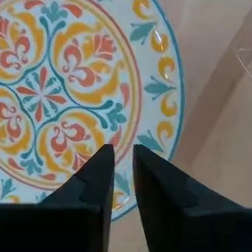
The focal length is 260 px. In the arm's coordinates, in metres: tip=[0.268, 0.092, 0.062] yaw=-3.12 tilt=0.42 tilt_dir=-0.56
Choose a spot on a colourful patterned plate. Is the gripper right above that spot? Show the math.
Colourful patterned plate: at (46, 88)
Where the gripper would land: (150, 131)
Offset right in the picture ~ -0.078 m
Offset up in the picture ~ 0.028 m
Picture right, in the arm's axes = (cos(yaw), sin(yaw)) = (cos(-3.12), sin(-3.12)) = (-1.000, -0.022)
Picture up, in the arm's axes = (-sin(yaw), cos(yaw)) = (0.022, -1.000)
Move = offset right * picture right + offset up * picture up = -0.078 * (-1.000, -0.022) + 0.028 * (0.022, -1.000) = (0.079, -0.026) m
Goal = tip + move = (0.268, 0.092) + (0.079, -0.026) = (0.347, 0.066) m
Distance to move = sqrt(0.079**2 + (-0.026)**2) = 0.083 m
Lined up (within 0.02 m)? 0.083 >= 0.02, so no
